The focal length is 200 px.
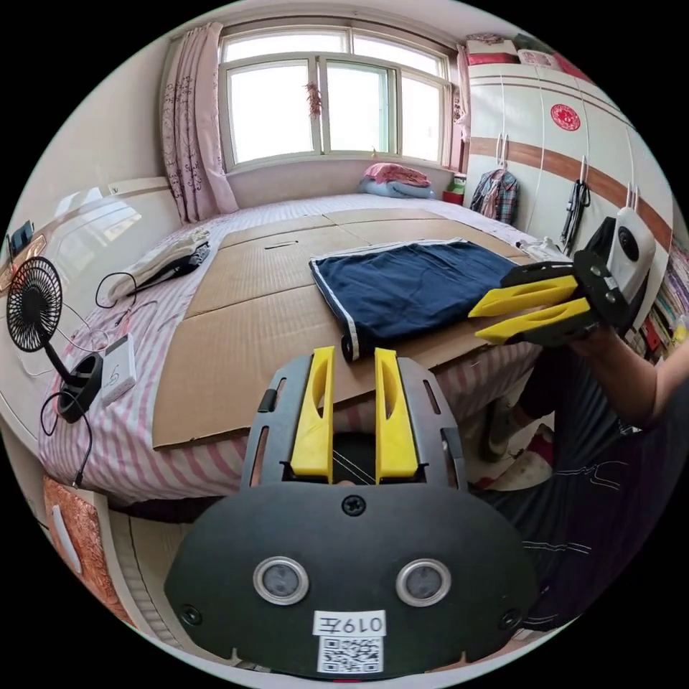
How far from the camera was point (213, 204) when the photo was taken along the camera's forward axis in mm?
1627

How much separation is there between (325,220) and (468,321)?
972 millimetres

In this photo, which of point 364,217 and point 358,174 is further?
point 358,174

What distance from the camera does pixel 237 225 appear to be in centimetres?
118.5

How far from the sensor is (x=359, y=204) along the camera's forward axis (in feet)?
4.831

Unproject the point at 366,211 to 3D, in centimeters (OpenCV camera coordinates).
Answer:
(12.2, -92.2, 115.8)

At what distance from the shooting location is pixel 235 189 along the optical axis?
5.558 feet

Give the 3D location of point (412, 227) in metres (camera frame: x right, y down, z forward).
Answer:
(0.327, -0.625, 0.888)

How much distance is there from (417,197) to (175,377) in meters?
2.719

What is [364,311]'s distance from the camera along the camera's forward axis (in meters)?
0.383

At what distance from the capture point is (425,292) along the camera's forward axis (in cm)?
42.7

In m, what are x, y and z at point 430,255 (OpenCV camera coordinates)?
(0.259, -0.299, 0.565)

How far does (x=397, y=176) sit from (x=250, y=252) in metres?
2.116

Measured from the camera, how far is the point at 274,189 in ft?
6.118

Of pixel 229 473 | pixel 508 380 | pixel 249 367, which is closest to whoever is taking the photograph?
pixel 229 473

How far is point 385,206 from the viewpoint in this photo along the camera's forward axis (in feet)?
4.529

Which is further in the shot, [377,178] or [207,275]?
[377,178]

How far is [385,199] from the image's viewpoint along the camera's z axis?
1.722 m

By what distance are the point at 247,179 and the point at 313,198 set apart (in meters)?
0.851

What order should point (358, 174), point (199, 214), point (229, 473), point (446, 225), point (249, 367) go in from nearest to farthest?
point (229, 473)
point (249, 367)
point (446, 225)
point (199, 214)
point (358, 174)

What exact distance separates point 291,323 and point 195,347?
0.205 metres

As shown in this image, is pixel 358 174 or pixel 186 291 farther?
pixel 358 174

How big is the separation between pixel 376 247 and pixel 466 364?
0.471 meters
